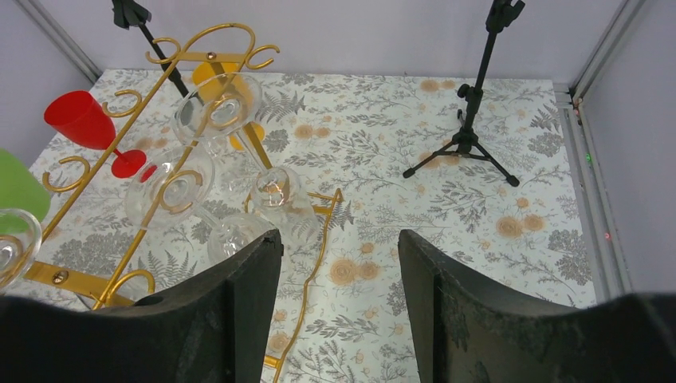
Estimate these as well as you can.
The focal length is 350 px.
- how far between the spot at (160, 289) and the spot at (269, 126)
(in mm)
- approx. 378 millimeters
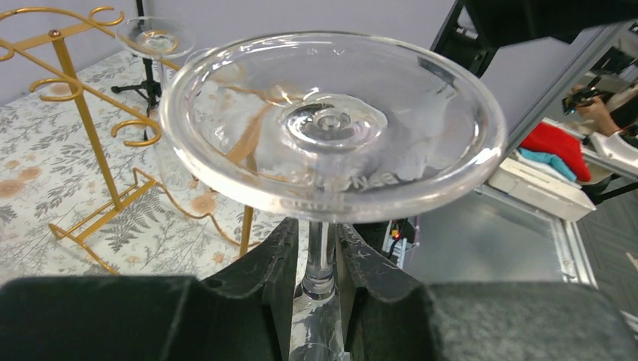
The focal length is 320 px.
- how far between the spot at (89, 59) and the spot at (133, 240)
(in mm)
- approx. 556 millimeters
